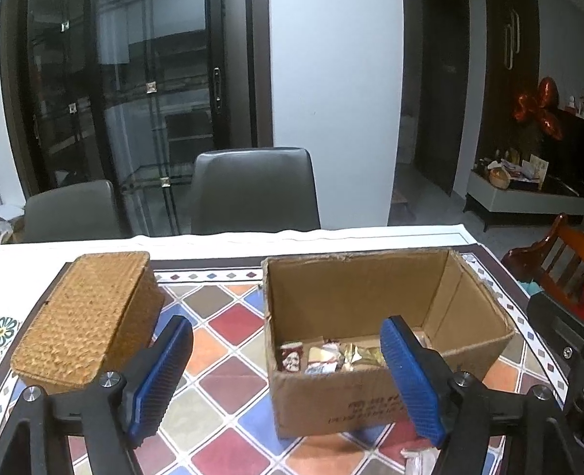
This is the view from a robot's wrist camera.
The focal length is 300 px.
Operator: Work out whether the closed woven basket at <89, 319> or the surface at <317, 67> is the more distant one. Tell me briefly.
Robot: the surface at <317, 67>
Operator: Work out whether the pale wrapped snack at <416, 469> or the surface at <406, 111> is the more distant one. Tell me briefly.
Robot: the surface at <406, 111>
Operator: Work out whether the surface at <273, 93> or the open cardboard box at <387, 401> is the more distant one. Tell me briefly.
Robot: the surface at <273, 93>
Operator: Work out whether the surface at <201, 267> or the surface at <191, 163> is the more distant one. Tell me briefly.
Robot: the surface at <191, 163>
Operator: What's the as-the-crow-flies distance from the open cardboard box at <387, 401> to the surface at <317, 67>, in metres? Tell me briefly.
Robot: About 1.246m, straight-line.
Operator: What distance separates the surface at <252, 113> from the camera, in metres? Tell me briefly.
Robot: Maybe 1.278m.
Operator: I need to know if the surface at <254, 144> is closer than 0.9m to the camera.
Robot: no
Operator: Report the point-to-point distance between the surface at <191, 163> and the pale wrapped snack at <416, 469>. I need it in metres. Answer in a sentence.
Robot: My estimate is 1.522m.
